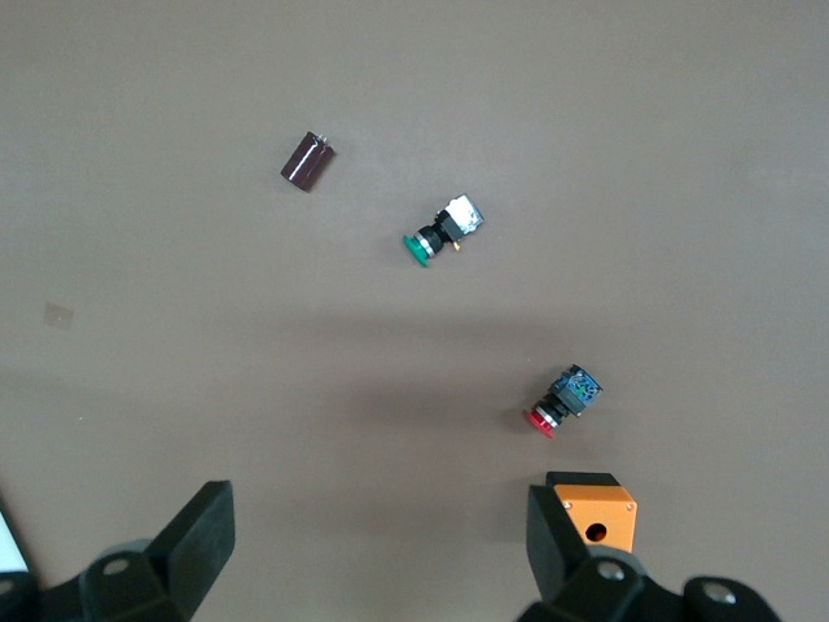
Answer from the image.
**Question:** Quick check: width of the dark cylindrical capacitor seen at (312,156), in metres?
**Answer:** 0.032 metres

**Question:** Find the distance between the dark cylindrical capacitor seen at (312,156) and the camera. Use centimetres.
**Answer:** 48.9 centimetres

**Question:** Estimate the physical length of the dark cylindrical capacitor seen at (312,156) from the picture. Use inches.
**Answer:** 2.1 inches

